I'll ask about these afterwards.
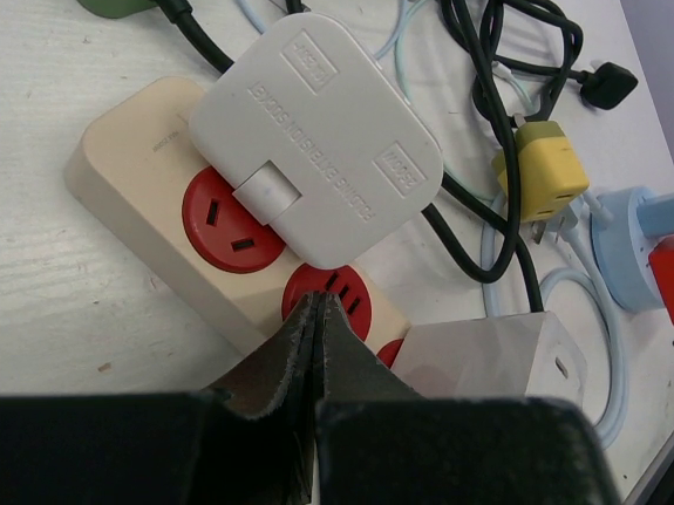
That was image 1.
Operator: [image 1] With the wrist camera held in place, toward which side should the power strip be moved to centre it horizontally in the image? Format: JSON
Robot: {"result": "right"}
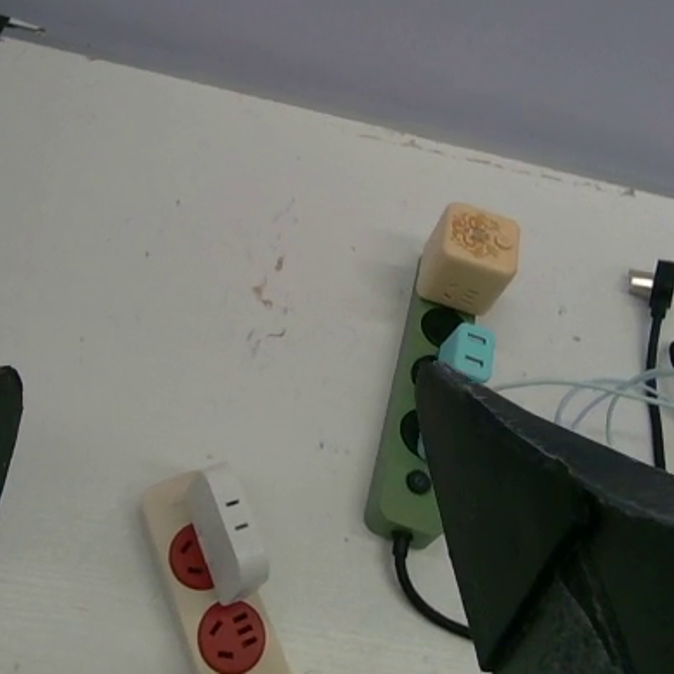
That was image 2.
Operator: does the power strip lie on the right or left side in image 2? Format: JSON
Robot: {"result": "left"}
